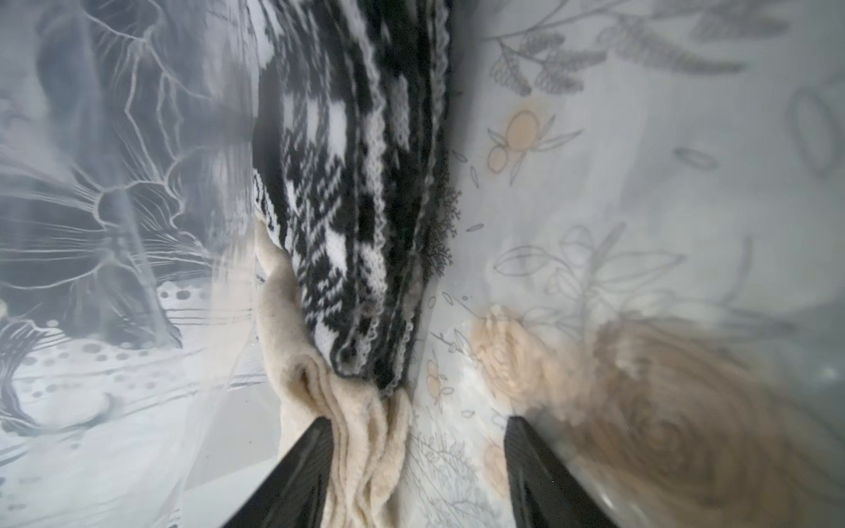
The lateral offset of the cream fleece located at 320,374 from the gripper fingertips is 45 mm left.
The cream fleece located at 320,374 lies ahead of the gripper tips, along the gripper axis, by 35 mm.
